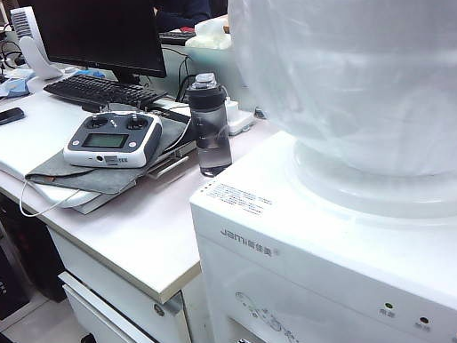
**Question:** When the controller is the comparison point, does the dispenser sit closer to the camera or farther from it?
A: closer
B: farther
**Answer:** A

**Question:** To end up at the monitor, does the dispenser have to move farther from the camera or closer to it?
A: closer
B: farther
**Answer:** B

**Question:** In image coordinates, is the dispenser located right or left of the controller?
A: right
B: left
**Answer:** A

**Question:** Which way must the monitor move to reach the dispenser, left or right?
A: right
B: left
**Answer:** A

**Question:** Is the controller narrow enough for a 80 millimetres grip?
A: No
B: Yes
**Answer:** A

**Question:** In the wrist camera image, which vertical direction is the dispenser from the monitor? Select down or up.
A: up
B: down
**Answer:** B

